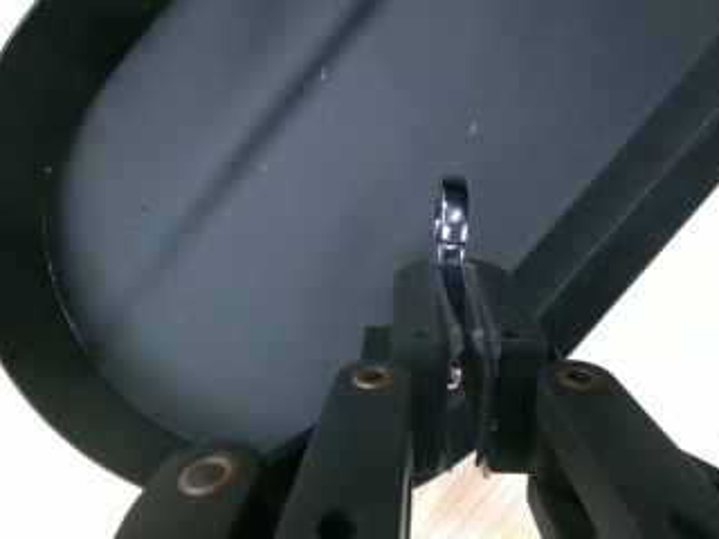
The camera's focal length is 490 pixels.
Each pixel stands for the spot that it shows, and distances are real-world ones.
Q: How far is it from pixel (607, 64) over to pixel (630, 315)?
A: Looks like 8.2 cm.
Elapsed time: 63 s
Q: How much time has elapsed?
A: 63 s
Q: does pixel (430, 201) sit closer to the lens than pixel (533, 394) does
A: no
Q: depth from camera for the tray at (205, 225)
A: It's about 15.2 cm away.
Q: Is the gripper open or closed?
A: The gripper is closed on a shiny metal object.
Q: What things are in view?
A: black gripper, shiny metal object, dark tray, light surface
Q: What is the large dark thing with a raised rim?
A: It is a black tray with a rounded end.
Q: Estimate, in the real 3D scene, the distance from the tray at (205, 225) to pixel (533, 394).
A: Somewhere around 11.1 cm.
